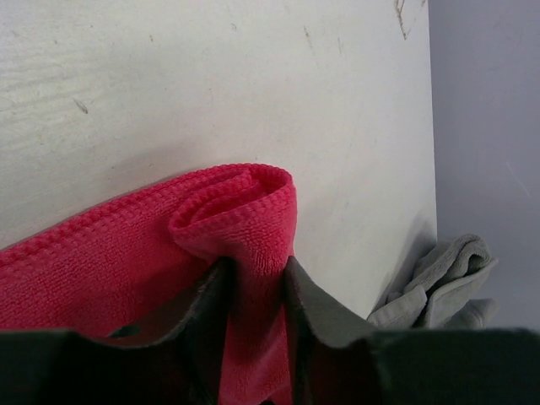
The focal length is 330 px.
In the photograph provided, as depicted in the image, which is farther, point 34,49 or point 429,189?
point 429,189

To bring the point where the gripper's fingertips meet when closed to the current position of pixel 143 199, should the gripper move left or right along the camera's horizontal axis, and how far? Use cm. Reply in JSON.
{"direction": "left", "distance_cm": 4.5}

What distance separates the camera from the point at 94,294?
0.395 feet

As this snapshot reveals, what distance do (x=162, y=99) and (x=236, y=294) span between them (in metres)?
0.09

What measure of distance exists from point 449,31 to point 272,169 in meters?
0.41

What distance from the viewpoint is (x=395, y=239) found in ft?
1.22

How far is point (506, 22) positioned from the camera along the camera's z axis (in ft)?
1.27

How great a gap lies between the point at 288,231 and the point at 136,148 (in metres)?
0.07

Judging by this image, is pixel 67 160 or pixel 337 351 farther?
pixel 67 160

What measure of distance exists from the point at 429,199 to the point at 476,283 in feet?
0.41

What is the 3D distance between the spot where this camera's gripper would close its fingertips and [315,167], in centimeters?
10.9

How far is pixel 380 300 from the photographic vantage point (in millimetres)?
354

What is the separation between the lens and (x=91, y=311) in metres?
0.12

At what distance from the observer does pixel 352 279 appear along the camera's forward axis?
0.30m

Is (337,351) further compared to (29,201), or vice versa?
(29,201)

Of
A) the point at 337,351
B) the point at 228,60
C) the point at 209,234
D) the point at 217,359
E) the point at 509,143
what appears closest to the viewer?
the point at 337,351

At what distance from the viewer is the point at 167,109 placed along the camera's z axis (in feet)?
0.48

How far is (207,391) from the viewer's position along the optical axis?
3.39 inches

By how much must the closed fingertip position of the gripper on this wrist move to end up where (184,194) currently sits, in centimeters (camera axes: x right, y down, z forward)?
(-3.1, -2.9, -0.5)

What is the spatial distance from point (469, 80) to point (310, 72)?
326mm

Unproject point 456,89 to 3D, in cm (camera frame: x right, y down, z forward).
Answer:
(24.8, -15.8, 44.6)

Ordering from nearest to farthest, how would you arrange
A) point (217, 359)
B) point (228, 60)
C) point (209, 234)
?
point (217, 359), point (209, 234), point (228, 60)

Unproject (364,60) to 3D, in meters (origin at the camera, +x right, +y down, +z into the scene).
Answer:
(0.076, -0.124, 0.279)

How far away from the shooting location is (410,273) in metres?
0.42

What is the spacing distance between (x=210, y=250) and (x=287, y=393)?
0.10 m

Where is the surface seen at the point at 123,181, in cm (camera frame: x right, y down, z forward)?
(-6.2, -1.0, 13.3)

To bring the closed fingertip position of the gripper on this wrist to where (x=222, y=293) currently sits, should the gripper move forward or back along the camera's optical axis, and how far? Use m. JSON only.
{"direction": "back", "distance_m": 0.034}
